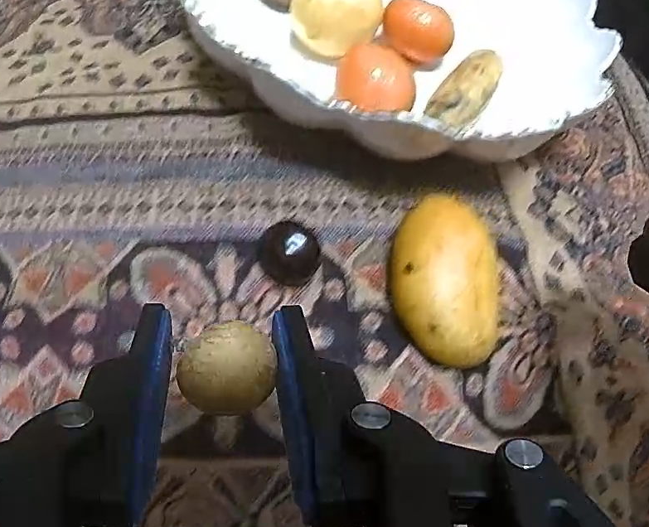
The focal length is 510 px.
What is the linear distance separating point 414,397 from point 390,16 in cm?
21.3

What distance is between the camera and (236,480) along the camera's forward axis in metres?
0.18

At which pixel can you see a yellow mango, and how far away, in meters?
(444, 279), 0.207 meters

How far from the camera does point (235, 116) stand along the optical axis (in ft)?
0.89

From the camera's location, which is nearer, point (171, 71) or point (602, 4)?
point (171, 71)

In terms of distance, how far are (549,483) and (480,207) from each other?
0.21m

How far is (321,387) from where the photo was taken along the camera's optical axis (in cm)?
9.2

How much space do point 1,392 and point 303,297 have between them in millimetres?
139

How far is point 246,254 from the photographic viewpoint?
9.16 inches

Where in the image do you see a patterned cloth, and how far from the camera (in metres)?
[29, 158], 0.235 metres

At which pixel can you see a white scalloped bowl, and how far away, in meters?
(543,41), 0.310 meters

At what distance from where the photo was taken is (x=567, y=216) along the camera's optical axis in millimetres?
272

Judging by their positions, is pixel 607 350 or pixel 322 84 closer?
pixel 607 350

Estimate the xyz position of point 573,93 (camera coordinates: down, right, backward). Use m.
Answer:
(-0.090, 0.148, -0.258)

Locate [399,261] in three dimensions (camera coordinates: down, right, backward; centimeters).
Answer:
(0.0, 3.2, -21.8)

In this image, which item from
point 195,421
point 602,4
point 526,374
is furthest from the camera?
point 602,4

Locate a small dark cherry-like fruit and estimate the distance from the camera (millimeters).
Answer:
(289, 253), 216 millimeters

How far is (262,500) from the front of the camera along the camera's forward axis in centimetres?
18.1

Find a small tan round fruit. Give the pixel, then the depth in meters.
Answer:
[227,367], 0.108 meters

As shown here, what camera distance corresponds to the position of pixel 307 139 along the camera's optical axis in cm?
27.3

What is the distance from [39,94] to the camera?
0.849 ft

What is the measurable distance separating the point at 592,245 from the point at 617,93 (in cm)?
16.2
